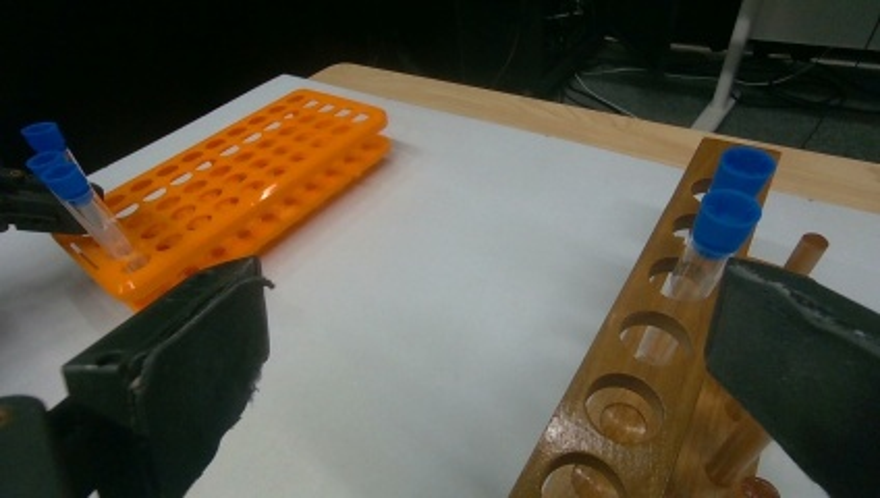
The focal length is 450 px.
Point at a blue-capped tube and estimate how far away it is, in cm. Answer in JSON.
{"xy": [729, 214], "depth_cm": 13.8}
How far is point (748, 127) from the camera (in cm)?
145.5
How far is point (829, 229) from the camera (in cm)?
28.6
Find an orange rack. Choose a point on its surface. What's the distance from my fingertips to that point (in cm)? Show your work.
Where the fingertips would meet: pixel (474, 274), depth ≈ 11.2 cm
Orange rack: pixel (212, 204), depth ≈ 31.8 cm
Forward = object depth - fingertip depth = 31.8 - 11.2 = 20.6 cm
Right of the fingertips ≈ -16.9 cm
Down from the fingertips ≈ -3.8 cm
Straight-line distance = √(forward² + right² + down²) = √(20.6² + (-16.9)² + (-3.8)²) = 26.9 cm
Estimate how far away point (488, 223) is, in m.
0.335
